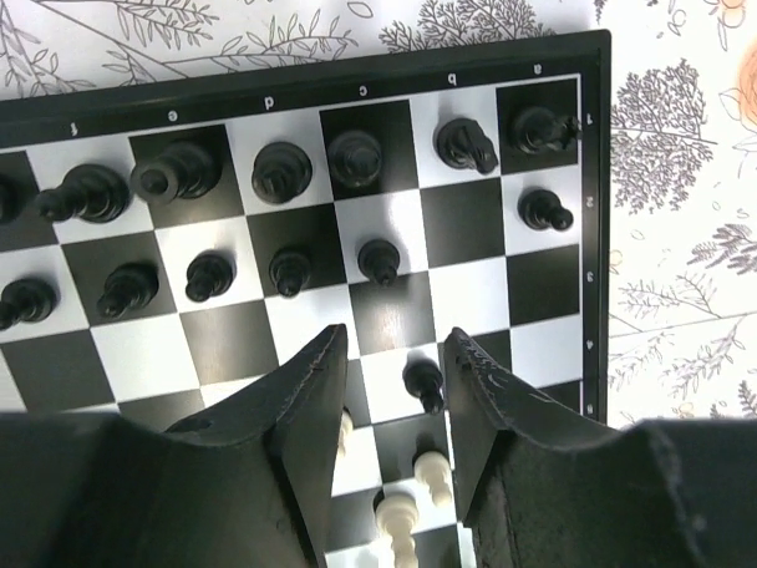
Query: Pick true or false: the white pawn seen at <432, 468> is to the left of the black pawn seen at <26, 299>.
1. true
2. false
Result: 2
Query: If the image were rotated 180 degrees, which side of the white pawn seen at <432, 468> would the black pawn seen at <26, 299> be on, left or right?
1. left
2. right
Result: 2
